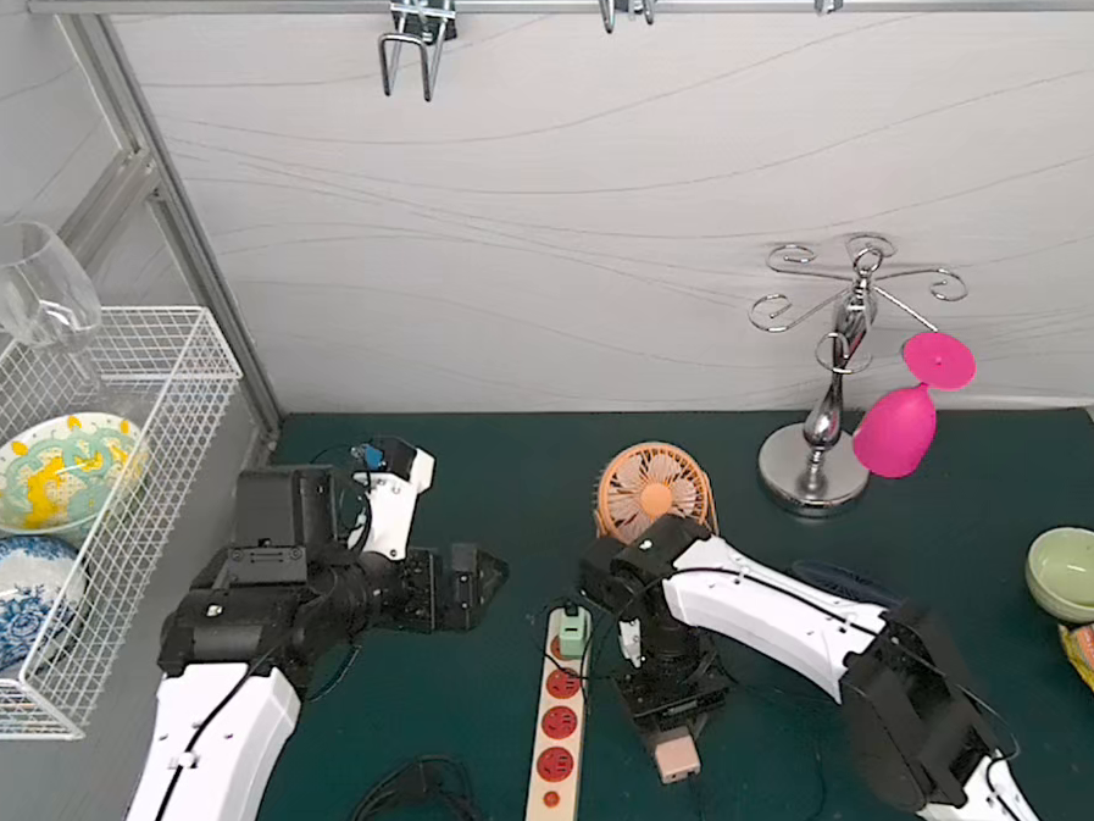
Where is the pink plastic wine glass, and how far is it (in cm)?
(895, 432), 99.9 cm
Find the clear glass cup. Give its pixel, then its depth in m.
(17, 264), 0.648 m
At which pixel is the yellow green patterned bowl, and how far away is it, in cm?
(65, 476), 72.4 cm
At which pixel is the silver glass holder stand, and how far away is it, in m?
(812, 469), 1.162 m
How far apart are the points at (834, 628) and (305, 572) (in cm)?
36.1
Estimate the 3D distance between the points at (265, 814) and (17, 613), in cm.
30.9
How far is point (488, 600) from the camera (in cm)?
71.4
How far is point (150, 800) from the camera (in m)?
0.45
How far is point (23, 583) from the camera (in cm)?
65.3
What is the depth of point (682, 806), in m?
0.89
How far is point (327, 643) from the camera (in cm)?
56.8
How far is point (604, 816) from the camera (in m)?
0.89
